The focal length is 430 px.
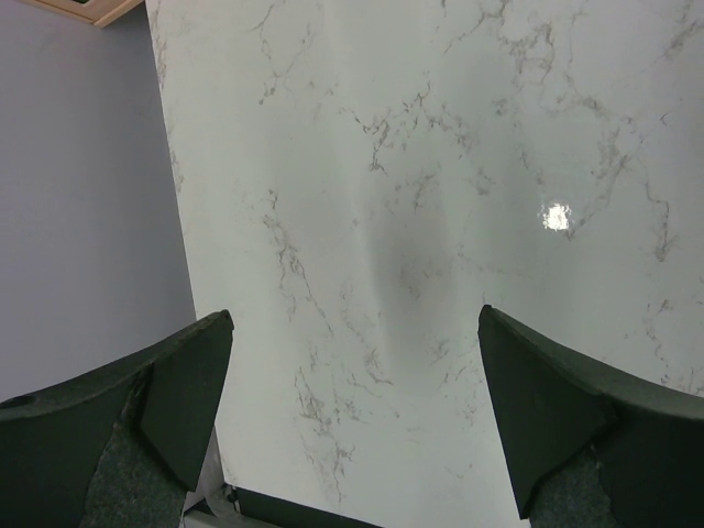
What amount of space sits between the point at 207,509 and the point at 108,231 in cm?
23.1

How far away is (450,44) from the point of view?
186mm

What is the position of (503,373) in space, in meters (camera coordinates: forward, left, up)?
(0.124, -0.042, -0.031)

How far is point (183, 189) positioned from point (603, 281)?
25.8cm

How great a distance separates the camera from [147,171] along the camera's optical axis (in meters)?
0.345

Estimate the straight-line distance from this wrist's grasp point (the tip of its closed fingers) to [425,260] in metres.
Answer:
0.069

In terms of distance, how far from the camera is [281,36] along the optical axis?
0.235 metres

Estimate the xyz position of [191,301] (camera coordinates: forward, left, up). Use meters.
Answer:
(0.364, 0.141, -0.031)

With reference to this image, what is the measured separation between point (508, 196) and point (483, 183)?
0.49 inches

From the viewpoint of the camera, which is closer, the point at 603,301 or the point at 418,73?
the point at 603,301

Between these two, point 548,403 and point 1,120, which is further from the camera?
point 1,120

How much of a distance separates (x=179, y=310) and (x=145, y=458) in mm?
286

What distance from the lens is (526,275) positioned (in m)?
0.182

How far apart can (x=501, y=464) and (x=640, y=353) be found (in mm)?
80

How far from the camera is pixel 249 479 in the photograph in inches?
11.69

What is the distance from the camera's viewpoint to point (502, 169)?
0.182 m

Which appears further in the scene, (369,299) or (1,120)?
(1,120)

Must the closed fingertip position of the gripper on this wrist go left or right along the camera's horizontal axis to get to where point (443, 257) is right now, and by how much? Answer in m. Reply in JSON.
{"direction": "right", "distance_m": 0.041}

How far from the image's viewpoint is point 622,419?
6.8cm

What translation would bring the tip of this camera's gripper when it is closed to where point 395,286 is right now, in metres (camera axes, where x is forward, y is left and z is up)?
(0.067, -0.020, 0.008)

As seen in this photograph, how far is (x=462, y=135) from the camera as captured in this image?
18.9cm

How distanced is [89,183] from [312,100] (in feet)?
0.621

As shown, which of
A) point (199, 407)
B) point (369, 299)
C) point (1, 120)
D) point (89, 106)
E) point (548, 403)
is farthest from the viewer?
point (89, 106)

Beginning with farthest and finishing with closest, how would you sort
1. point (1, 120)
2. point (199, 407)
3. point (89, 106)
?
point (89, 106) > point (1, 120) > point (199, 407)

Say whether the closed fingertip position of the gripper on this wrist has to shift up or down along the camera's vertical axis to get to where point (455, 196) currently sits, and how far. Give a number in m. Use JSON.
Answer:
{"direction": "up", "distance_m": 0.050}

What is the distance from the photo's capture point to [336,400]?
246mm

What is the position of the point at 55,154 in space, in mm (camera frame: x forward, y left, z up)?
(291, 207, 76)
